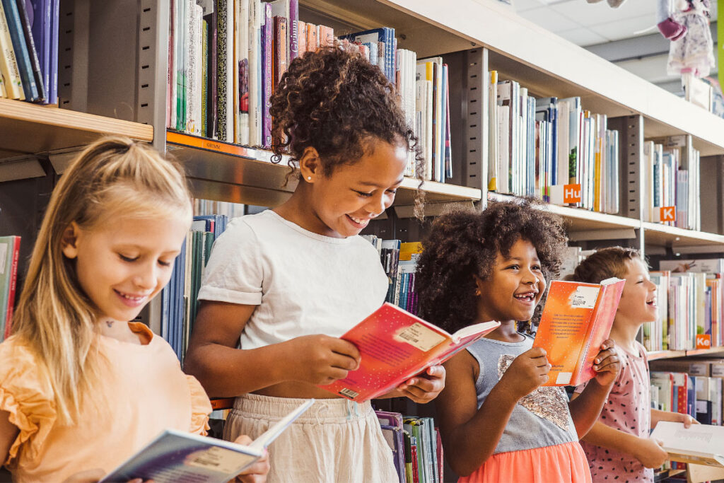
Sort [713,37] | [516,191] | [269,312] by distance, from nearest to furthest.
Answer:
[269,312], [516,191], [713,37]

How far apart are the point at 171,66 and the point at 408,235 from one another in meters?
0.91

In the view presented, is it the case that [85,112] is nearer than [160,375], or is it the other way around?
[160,375]

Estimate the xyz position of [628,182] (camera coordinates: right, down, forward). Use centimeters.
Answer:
(101, -22, 258)

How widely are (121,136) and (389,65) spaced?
0.75 meters

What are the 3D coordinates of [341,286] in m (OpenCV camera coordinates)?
(-0.04, 0.08, 1.26)

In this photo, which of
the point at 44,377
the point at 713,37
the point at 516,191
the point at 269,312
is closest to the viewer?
the point at 44,377

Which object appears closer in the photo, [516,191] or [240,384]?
[240,384]

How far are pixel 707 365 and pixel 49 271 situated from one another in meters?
3.02

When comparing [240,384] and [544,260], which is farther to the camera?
[544,260]

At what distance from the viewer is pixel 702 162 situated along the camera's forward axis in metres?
3.35

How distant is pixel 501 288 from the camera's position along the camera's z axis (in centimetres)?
157

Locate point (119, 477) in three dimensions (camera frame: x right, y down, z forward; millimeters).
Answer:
(-259, 253, 730)

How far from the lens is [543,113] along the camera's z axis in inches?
88.0

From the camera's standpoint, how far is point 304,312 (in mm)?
1162

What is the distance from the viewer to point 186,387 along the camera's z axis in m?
1.01

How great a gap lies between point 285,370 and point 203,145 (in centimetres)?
44

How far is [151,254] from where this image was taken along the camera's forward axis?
88 centimetres

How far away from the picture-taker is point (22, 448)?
83 cm

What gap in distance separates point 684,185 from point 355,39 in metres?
1.98

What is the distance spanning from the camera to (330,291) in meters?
1.23

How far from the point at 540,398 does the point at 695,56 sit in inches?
72.6

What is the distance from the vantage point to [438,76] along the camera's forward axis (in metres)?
1.75
